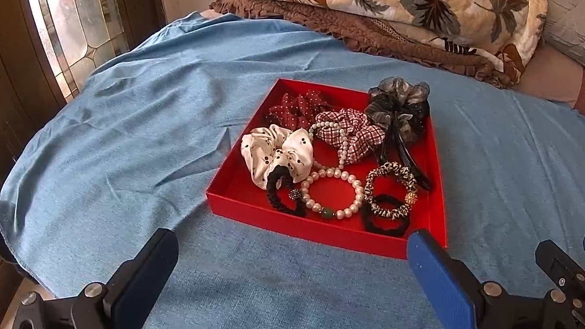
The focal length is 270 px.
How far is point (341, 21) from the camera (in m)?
0.602
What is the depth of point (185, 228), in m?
0.251
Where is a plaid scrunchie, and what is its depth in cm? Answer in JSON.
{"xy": [365, 137], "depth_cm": 31.6}
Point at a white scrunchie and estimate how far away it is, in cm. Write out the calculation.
Pixel: (269, 147)
Endpoints: (245, 162), (312, 146)
Size in pixels = √((312 - 245)² + (162 - 146)²) = 69 px
Real size ≈ 7.4 cm
Distance = focal length · real size / size in pixels = 270 · 7.4 / 69 = 29.0 cm
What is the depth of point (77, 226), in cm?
24.5
